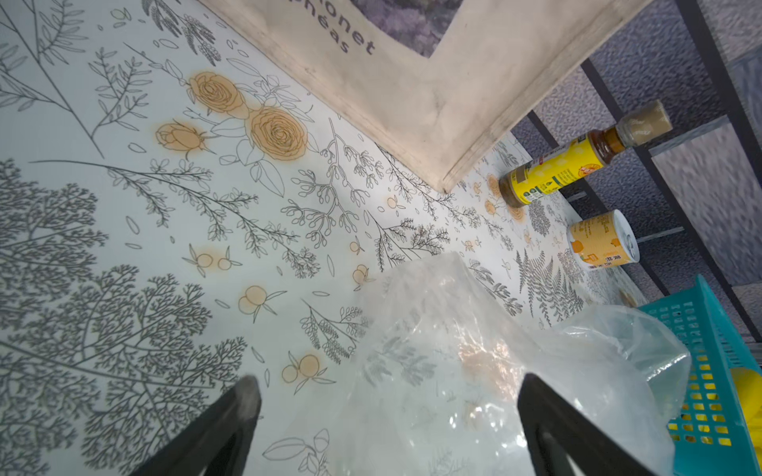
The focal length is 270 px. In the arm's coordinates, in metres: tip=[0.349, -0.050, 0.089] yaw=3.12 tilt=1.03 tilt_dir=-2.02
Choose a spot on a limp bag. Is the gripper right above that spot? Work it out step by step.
Limp bag: at (445, 356)
Spot straight below the gripper: (310, 379)
Error right in the picture ≈ 0.108 m
Error up in the picture ≈ 0.013 m
Picture right, in the arm's axes = (cos(yaw), sin(yaw)) = (cos(3.12), sin(3.12)) = (-1.000, 0.022)
Picture up, in the arm's axes = (-sin(yaw), cos(yaw)) = (-0.022, -1.000)
Move = error right × picture right + error up × picture up = 0.108 × (-1.000, 0.022) + 0.013 × (-0.022, -1.000) = (-0.108, -0.011) m
Target = tip + move = (0.349, -0.050) + (-0.108, -0.011) = (0.241, -0.061) m
Distance to move = √((-0.108)² + (-0.011)²) = 0.109 m
Lined up (within 0.02 m)? 0.109 ≥ 0.02, so no
